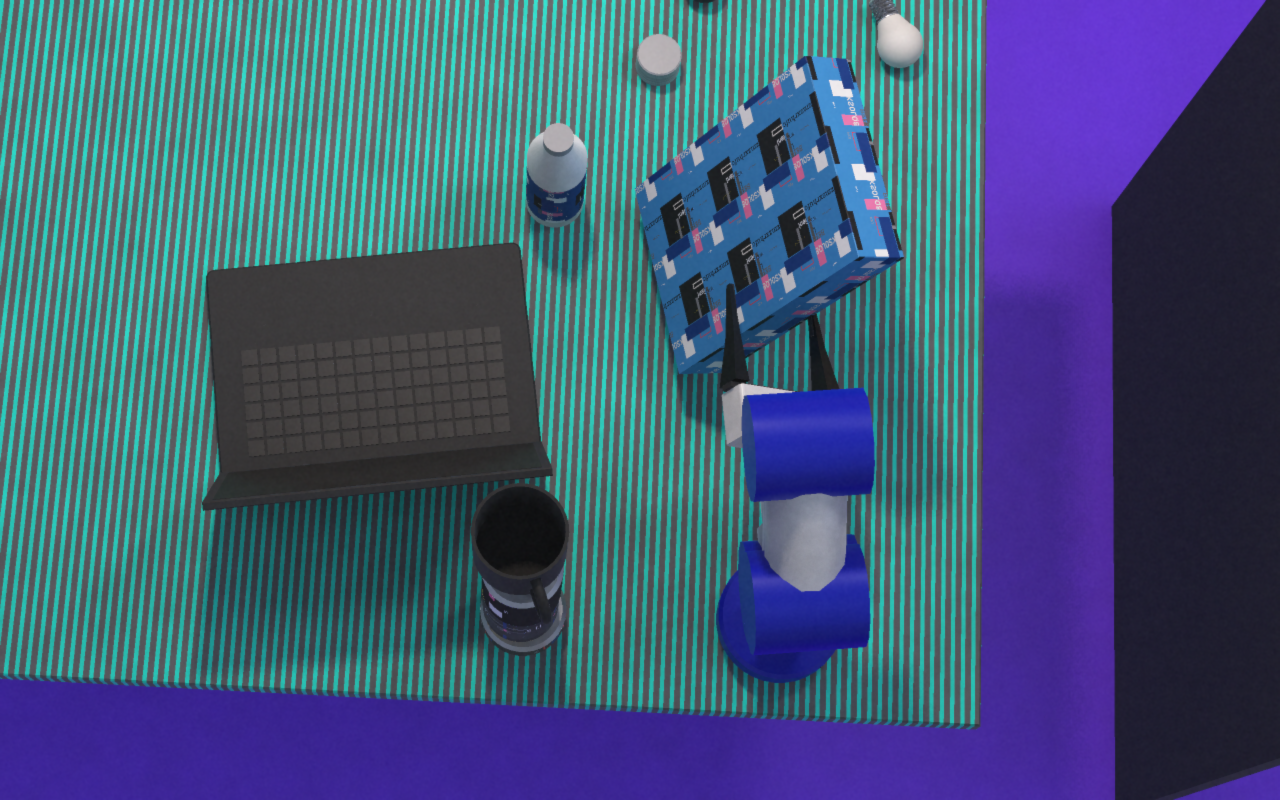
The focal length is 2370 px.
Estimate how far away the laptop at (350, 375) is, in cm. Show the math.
Physical span ≈ 32.1 cm
Endpoints: (214, 389), (531, 358)
Apparent span = √((531 − 214)² + (389 − 358)²) = 319 px
Depth = focal length × physical span / apparent span = 2370 × 32.1 / 319 = 238.5 cm
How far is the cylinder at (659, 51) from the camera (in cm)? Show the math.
Physical span ≈ 5.4 cm
Endpoints: (659, 34), (659, 85)
Apparent span = 85 − 34 = 51 px
Depth = focal length × physical span / apparent span = 2370 × 5.4 / 51 = 250.9 cm
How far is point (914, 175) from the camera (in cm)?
250.4
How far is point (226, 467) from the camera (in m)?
2.37
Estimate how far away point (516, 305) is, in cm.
243.2
